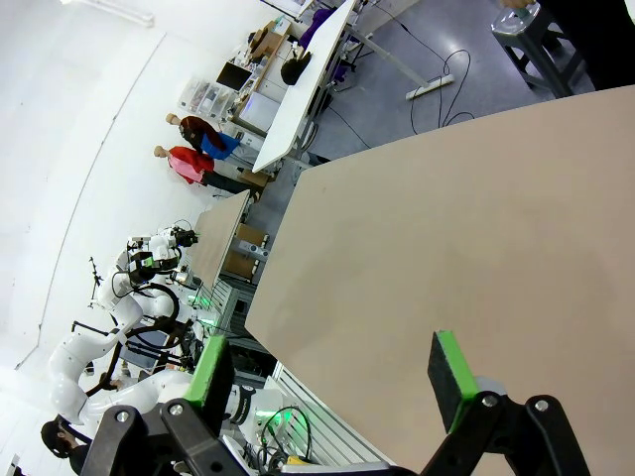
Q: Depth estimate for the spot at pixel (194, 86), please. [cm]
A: around 479.9 centimeters
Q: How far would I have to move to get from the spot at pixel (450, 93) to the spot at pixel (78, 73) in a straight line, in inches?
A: around 196.2 inches
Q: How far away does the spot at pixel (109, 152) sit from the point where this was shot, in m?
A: around 4.479 meters
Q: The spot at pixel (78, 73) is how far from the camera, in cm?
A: around 401.0 centimeters
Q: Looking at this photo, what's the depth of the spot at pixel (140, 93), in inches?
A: around 177.3 inches
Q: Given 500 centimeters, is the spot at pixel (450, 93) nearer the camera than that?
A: yes
